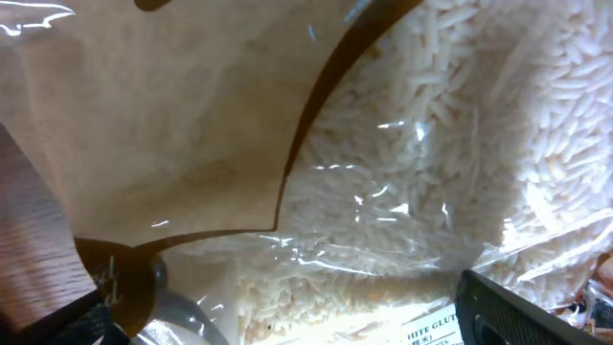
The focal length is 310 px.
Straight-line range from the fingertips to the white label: 4.4 cm.
